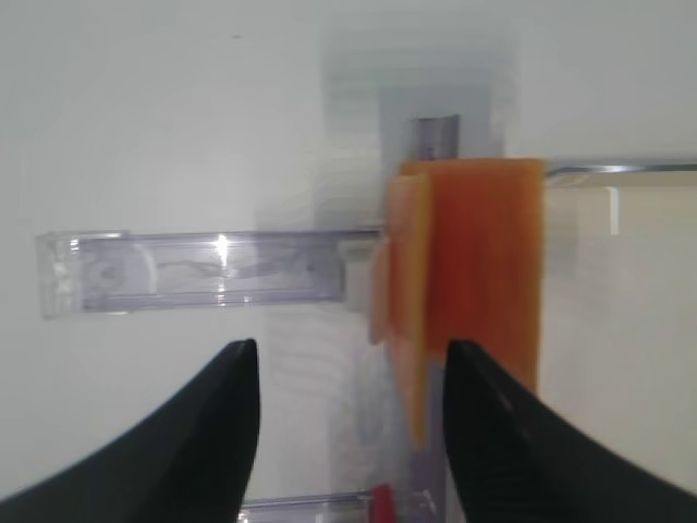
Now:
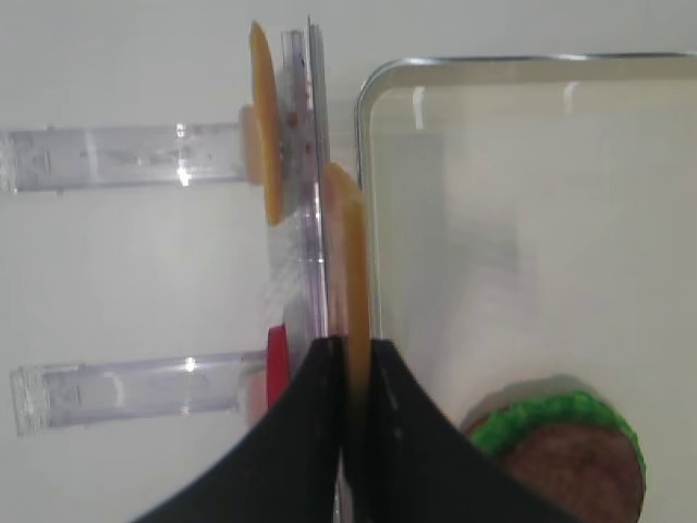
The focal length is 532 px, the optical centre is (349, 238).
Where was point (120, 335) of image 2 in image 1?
hidden
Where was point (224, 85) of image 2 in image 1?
[334, 186]
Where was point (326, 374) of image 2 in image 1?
on the gripper
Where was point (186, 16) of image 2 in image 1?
[294, 103]
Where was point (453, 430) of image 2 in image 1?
on the gripper
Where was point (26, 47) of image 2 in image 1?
[100, 136]
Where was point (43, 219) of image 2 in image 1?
[116, 336]
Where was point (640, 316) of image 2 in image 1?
out of view
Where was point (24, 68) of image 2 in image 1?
[98, 161]
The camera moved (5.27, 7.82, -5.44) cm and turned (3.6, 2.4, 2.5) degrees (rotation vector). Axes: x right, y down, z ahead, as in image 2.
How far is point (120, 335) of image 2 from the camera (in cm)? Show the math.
In image 1: hidden, so can't triangulate
Depth by eye ≈ 31.3 cm
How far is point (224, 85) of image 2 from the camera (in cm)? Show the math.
In image 1: (334, 186)
Lens distortion: small
With the camera's turn undone = (334, 186) rotated by (-3.6, -2.4, -2.5) degrees = (310, 221)
Disparity in y = 221 - 85 = 136 px
Pixels from centre = 221 - 238 = -17 px
Depth = (focal length * move down - pixels from centre * move ahead) / disparity = (532 * 7.82 - (-17) * (-5.44)) / 136 = (4160.24 - 92.48) / 136 = 4067.76 / 136 = 29.9 cm
